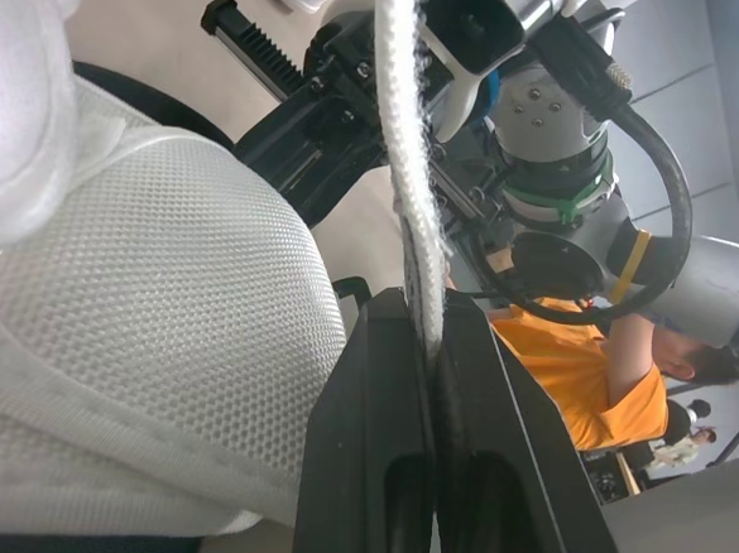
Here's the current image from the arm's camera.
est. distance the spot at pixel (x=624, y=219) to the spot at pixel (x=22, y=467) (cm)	31
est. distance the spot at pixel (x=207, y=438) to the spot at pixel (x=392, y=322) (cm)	3
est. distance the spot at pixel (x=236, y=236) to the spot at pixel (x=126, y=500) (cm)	5
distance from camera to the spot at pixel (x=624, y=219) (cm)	30
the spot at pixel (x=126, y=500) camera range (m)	0.07
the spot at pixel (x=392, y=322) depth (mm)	72
